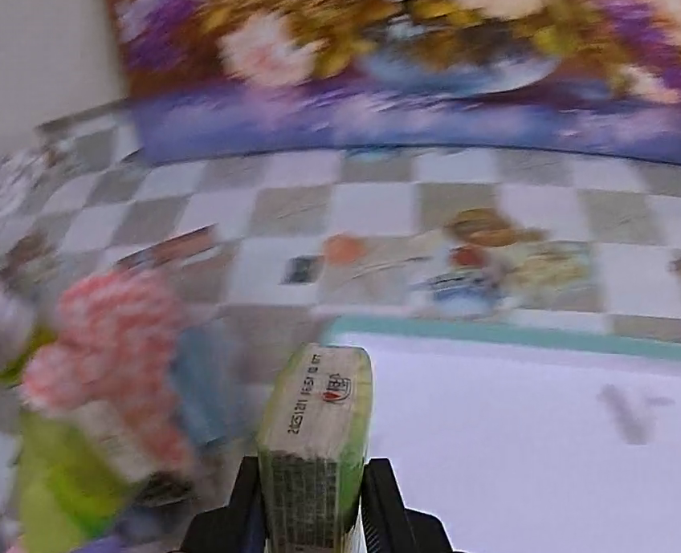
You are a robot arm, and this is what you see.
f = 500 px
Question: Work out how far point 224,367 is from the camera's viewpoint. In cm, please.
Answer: ~31 cm

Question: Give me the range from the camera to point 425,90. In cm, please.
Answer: ~40 cm

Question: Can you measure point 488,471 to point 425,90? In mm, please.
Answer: ~309 mm

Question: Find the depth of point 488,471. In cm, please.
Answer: ~24 cm

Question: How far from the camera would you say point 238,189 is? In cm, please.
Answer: ~43 cm

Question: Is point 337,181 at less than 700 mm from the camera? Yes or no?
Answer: yes

